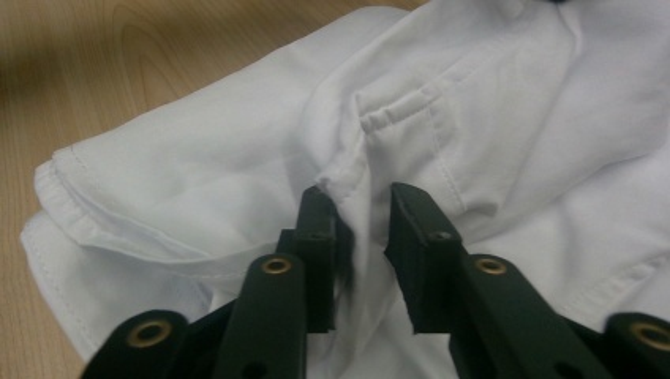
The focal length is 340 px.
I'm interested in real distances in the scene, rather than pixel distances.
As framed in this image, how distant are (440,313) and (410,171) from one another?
5.7 centimetres

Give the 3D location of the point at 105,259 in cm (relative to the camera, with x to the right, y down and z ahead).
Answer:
(-8.1, 2.5, 12.0)

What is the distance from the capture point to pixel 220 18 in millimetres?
222

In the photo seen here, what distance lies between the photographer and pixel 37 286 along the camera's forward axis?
120 millimetres

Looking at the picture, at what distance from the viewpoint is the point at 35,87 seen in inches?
7.93

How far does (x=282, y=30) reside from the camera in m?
0.210

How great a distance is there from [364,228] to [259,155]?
61mm

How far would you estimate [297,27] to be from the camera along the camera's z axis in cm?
21.0

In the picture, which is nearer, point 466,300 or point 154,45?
point 466,300

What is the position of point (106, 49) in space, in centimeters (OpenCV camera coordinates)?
(-14.4, -8.8, 21.5)

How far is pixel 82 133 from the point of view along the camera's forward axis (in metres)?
0.178

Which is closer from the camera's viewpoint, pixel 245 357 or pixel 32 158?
pixel 245 357

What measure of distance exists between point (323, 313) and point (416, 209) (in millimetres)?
34

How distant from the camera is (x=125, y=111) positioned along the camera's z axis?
18.5cm

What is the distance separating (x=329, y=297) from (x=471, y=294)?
30 mm

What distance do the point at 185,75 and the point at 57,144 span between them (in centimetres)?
7.4

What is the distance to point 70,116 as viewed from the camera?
186 mm

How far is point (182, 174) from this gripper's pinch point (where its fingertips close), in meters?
0.073

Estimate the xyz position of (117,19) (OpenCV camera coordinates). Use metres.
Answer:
(-0.147, -0.115, 0.231)

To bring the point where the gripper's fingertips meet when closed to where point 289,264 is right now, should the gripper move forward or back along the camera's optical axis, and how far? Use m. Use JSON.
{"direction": "back", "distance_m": 0.042}

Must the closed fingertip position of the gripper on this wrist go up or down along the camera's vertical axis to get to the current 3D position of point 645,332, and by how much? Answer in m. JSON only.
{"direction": "down", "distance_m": 0.017}

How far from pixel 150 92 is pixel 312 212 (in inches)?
5.99

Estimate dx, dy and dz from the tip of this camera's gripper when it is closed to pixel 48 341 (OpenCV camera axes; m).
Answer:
(-0.107, 0.046, 0.005)

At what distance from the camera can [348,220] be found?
0.319 ft

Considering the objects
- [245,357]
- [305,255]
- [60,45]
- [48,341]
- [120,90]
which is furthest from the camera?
[60,45]

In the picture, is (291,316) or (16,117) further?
(16,117)

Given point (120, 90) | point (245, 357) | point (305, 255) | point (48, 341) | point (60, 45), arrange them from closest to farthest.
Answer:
point (245, 357)
point (305, 255)
point (48, 341)
point (120, 90)
point (60, 45)
